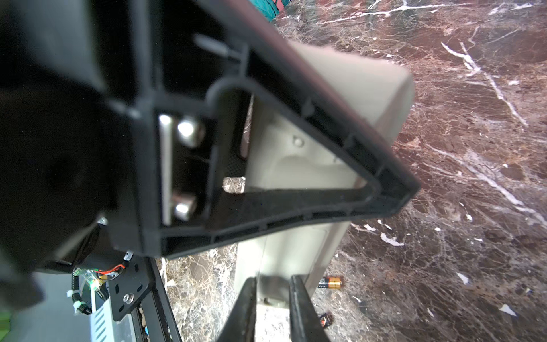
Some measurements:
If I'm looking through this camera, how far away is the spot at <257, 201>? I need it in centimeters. 6.2 centimeters
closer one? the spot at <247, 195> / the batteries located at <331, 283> The spot at <247, 195>
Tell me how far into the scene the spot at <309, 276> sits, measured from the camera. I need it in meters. 0.092 meters
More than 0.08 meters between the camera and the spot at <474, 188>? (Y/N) Y
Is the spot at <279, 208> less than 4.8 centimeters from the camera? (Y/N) N
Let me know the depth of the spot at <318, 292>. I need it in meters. 0.203 meters
